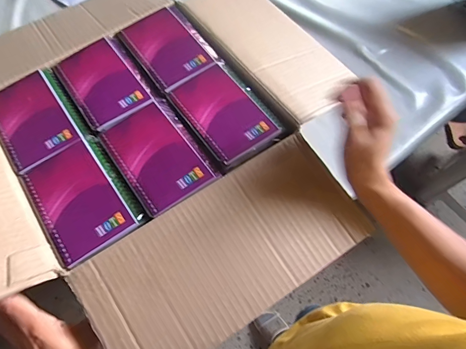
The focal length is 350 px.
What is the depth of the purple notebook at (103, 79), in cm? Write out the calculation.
Opposite edges: (81, 49), (125, 116)
True span ≈ 10.5 cm
Span in pixels = √((125 - 81)² + (116 - 49)²) = 80 px
Distance = focal length · true span / span in pixels = 350 · 10.5 / 80 = 45.9 cm
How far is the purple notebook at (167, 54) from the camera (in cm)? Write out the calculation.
Opposite edges: (142, 19), (190, 78)
True span ≈ 10.2 cm
Span in pixels = √((190 - 142)² + (78 - 19)²) = 76 px
Distance = focal length · true span / span in pixels = 350 · 10.2 / 76 = 47.0 cm
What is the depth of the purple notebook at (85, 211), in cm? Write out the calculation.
Opposite edges: (48, 159), (102, 247)
True span ≈ 11.2 cm
Span in pixels = √((102 - 48)² + (247 - 159)²) = 103 px
Distance = focal length · true span / span in pixels = 350 · 11.2 / 103 = 38.1 cm
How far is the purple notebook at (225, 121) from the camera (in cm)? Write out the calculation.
Opposite edges: (196, 76), (256, 148)
True span ≈ 11.4 cm
Span in pixels = √((256 - 196)² + (148 - 76)²) = 94 px
Distance = focal length · true span / span in pixels = 350 · 11.4 / 94 = 42.4 cm
